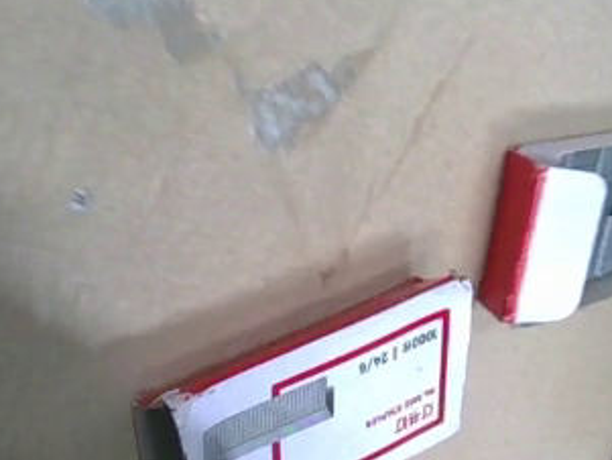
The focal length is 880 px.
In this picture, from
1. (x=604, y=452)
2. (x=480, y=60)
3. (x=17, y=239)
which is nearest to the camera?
(x=17, y=239)

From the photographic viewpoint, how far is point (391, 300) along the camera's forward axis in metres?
0.166

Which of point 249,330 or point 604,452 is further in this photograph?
point 604,452

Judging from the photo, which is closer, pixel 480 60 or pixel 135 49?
pixel 135 49

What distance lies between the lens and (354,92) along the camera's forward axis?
15.6 cm

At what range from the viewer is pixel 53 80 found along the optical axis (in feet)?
0.384

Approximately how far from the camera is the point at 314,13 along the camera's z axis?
144mm

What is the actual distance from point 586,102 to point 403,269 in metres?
0.063

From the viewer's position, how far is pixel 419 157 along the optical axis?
0.173 metres

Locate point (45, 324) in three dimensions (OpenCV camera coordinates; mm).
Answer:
(-39, 14, 127)

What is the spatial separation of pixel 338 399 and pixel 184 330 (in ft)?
0.108

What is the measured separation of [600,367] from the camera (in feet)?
0.853

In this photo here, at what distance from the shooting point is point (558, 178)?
18.8 centimetres

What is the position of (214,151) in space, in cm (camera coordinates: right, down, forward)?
(-1.5, -1.2, 13.9)

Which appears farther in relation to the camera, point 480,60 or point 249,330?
point 480,60

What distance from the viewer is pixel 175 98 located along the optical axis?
0.430 feet

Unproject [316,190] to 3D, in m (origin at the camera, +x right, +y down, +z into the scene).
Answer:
(0.002, -0.007, 0.157)

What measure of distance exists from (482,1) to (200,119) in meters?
0.066

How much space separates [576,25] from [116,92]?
0.366 ft

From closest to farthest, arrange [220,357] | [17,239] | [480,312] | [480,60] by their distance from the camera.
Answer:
[17,239], [220,357], [480,60], [480,312]

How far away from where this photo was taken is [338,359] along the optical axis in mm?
156
